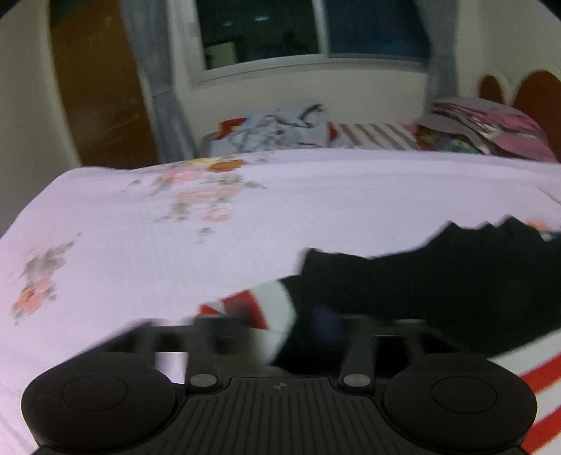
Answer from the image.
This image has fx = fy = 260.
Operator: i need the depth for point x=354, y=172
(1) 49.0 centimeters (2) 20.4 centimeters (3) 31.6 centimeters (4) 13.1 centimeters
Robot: 3
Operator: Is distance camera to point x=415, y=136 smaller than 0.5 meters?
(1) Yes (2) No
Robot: 2
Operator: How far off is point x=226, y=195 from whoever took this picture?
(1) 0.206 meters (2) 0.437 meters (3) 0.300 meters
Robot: 3
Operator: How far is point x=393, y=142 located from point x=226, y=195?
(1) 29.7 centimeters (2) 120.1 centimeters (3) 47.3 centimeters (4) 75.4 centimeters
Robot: 2
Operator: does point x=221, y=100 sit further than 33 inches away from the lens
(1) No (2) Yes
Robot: 2
